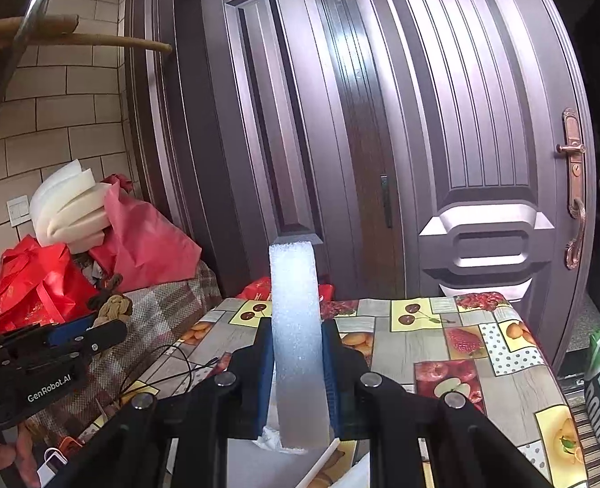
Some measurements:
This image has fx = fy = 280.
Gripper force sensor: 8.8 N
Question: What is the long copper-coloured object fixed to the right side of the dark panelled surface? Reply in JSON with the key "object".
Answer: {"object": "door handle"}

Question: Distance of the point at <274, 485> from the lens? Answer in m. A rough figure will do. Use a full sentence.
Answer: From the lens, the point at <274, 485> is about 0.27 m away.

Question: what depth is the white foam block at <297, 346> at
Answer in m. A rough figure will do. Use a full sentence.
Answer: The distance from the camera to the white foam block at <297, 346> is 0.11 m.

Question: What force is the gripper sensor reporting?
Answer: The gripper force sensor is reporting 8.8 N.

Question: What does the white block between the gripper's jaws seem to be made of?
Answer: It seems to be made of foam.

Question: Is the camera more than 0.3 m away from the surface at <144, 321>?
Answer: Yes

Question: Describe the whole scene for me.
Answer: A black gripper is holding an upright white block over a table covered with a fruit-patterned cloth. Behind the table is a large dark door with a metallic sheen, and on the left are red bags and a pile of white material beside a tiled wall. Another black device and some cables are at the lower left.

